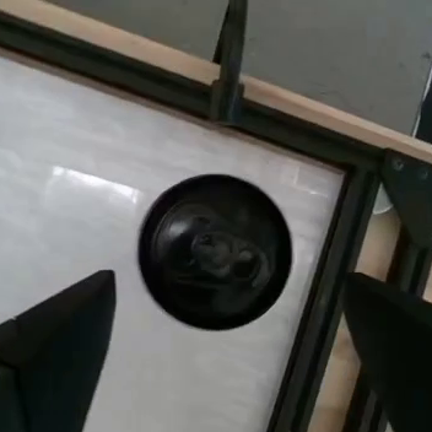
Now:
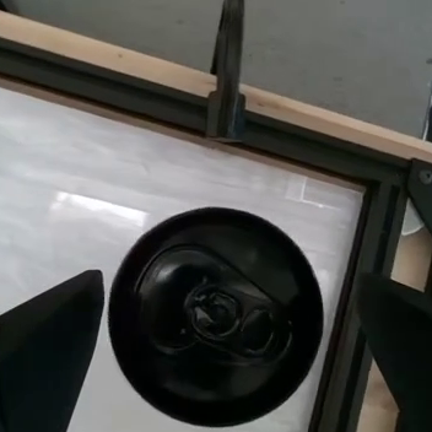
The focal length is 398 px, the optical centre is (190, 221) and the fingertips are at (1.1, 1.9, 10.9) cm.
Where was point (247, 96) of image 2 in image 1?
[246, 85]
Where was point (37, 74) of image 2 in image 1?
[59, 56]
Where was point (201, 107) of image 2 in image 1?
[205, 93]
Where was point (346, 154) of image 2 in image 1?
[330, 141]
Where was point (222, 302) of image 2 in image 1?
[220, 243]
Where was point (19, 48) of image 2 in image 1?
[45, 32]
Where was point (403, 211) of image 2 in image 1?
[375, 193]
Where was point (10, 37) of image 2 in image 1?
[39, 22]
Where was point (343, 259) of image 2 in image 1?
[321, 232]
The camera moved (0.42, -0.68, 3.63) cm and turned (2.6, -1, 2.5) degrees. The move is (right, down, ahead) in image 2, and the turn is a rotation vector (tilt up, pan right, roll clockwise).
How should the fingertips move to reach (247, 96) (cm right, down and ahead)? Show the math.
Match in image 1: (246, 85)
Lens distortion: small
Without the rotation = (246, 85) rotated by (-2.6, 1, -2.5) degrees = (247, 102)
Disparity in y = 102 - 96 = 6 px, too small to triangulate
Depth ≈ 26.3 cm
Right of the camera = (x - centre x) × depth / focal length = (247 - 190) × 26.3 / 398 = 3.8 cm
Down from the camera = (y - centre y) × depth / focal length = (96 - 221) × 26.3 / 398 = -8.3 cm
Offset = (right, down, depth) - fingertips = (3.8, -8.3, 26.3) - (1.1, 1.9, 10.9) = (2.7, -10.2, 15.4) cm
Between the fingers? no
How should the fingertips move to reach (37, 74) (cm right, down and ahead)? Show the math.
Match in image 1: (59, 56)
Lens distortion: small
Without the rotation = (59, 56) rotated by (-2.6, 1, -2.5) degrees = (62, 83)
Disparity in x = 62 - 37 = 25 px
Pixels from centre = 62 - 190 = -128 px
Depth = (focal length × move right - pixels from centre × move ahead) / disparity = (398 × 0.42 - (-128) × 3.63) / 25 = (167.16 - (-464.64)) / 25 = 631.8 / 25 = 25.3 cm
Right of the camera ≈ -9.9 cm
Down from the camera ≈ -9.4 cm
Offset = (right, down, depth) - fingertips = (-9.9, -9.4, 25.3) - (1.1, 1.9, 10.9) = (-11.0, -11.3, 14.4) cm
Between the fingers? no
